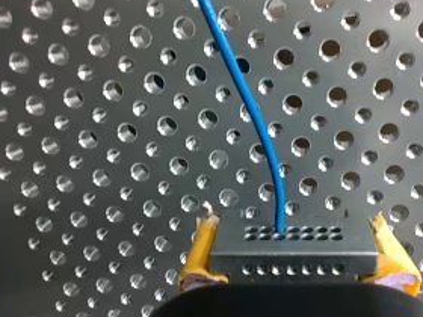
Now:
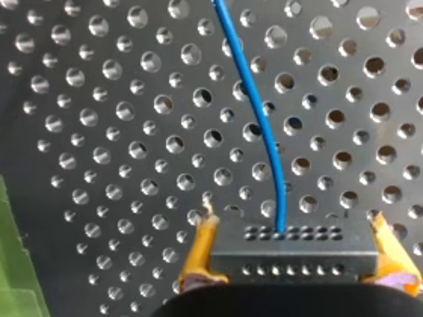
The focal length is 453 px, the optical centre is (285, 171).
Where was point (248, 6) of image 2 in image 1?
out of view
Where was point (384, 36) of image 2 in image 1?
out of view
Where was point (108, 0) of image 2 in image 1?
out of view
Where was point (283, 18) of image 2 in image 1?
out of view
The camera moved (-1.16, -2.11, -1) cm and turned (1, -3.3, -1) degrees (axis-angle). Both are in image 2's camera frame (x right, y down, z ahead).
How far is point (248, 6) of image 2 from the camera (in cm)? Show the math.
Same point in image 1: out of view, so can't triangulate
Estimated depth ≈ 19.7 cm
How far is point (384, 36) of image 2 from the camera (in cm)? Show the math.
Same point in image 1: out of view, so can't triangulate
Estimated depth ≈ 19.2 cm
